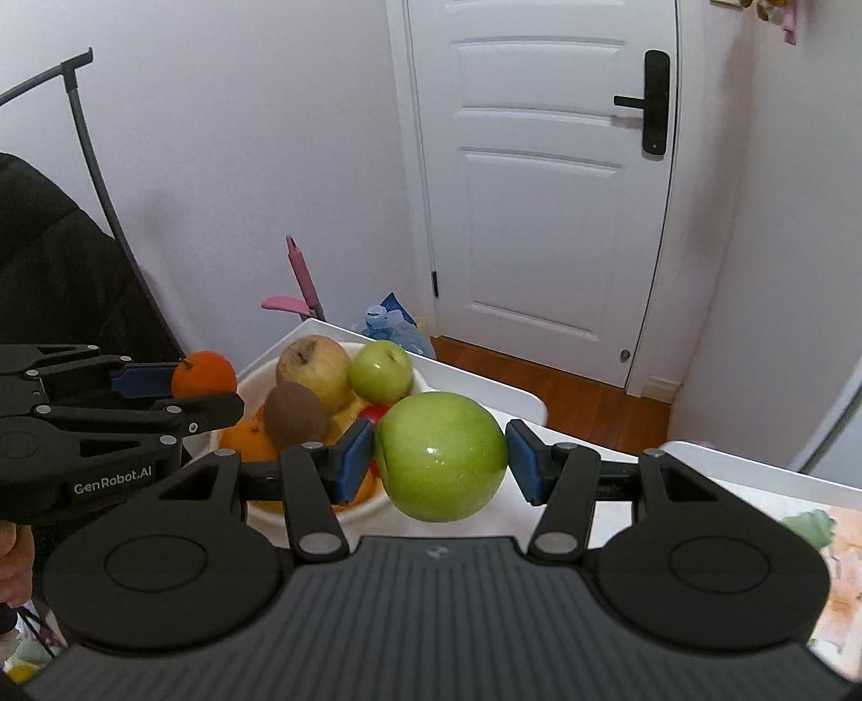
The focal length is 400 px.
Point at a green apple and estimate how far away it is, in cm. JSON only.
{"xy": [441, 453], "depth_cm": 11.8}
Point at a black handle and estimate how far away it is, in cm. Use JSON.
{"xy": [657, 62], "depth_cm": 69.4}
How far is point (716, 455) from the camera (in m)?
0.252
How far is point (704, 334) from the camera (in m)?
0.988
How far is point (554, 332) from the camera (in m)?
1.347
